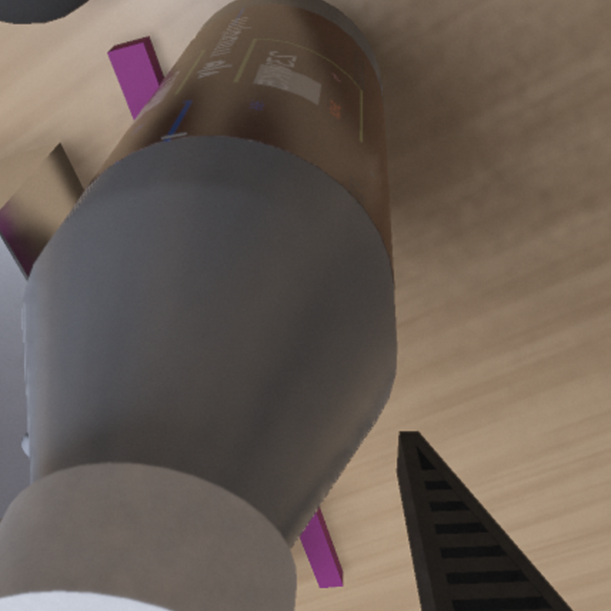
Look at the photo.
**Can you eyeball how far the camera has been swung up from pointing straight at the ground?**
35°

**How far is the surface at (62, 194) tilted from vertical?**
0°

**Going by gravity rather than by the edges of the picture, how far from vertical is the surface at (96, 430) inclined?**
23°

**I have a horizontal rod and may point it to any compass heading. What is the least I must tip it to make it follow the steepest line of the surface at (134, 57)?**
0°

